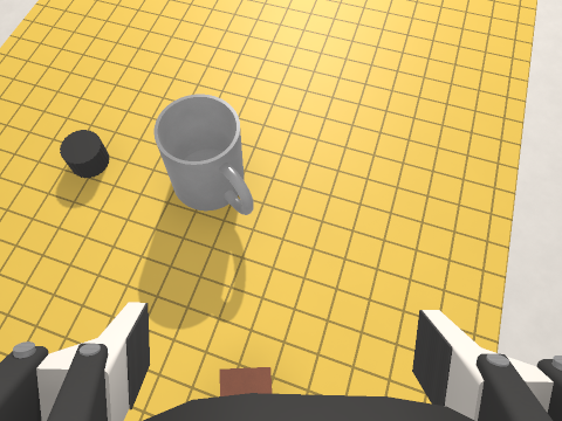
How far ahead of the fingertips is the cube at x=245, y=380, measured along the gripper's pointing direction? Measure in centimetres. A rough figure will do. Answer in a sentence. Projected onto the approach axis, the distance from the fingertips to the cube at x=245, y=380 comes to 17 centimetres.
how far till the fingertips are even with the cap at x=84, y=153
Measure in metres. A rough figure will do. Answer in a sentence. The forward distance from the fingertips along the gripper's pointing direction to the cap at x=84, y=153 is 0.31 metres.
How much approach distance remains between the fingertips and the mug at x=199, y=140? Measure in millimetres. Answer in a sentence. In the pointing direction, the distance still to close between the jaws and the mug at x=199, y=140 is 323 millimetres.
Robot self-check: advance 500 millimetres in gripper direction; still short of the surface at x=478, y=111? no
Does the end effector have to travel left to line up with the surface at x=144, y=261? yes
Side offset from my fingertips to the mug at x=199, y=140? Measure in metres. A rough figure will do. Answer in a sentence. The arm's lateral step to align the jaws with the mug at x=199, y=140 is 0.06 metres to the left.
